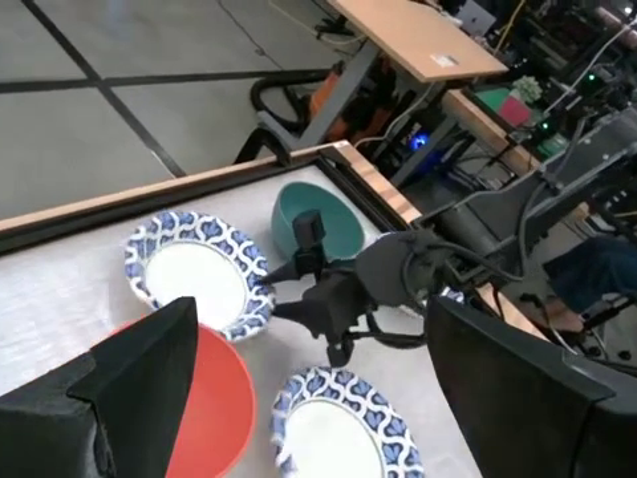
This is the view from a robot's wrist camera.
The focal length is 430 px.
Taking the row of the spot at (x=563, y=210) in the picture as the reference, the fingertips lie below it.
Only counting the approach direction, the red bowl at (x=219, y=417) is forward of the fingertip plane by 234 mm.
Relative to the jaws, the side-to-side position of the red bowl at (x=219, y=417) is 61 mm left.
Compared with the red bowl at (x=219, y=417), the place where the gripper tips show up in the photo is higher.
